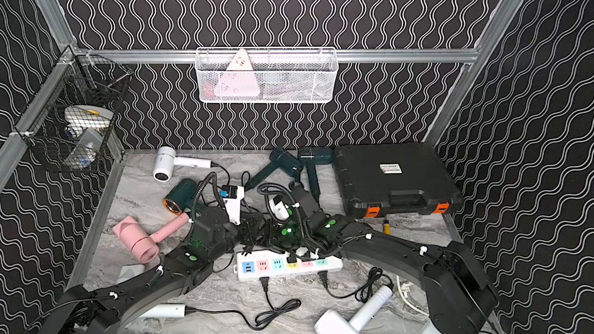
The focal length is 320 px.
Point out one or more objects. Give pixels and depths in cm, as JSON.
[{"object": "black cable front right dryer", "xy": [362, 293], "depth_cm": 87.7}, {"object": "black cable front left dryer", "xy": [292, 304], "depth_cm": 84.9}, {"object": "pink triangle card", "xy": [240, 77], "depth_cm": 93.8}, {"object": "small white hair dryer", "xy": [166, 157], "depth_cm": 114.3}, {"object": "black plastic tool case", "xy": [395, 179], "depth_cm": 107.3}, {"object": "white bottle in mesh basket", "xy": [82, 155], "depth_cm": 84.1}]
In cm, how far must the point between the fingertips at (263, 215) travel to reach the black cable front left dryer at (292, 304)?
25.1
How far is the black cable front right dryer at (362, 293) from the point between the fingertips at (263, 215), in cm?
35.2
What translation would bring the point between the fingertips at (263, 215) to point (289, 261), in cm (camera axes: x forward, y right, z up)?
8.6, 7.6, -13.8
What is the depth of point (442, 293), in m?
0.453
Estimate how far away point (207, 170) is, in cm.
116.9
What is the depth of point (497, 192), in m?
0.872
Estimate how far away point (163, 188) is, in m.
1.124
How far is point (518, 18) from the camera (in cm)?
82.8
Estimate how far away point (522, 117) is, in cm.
79.6
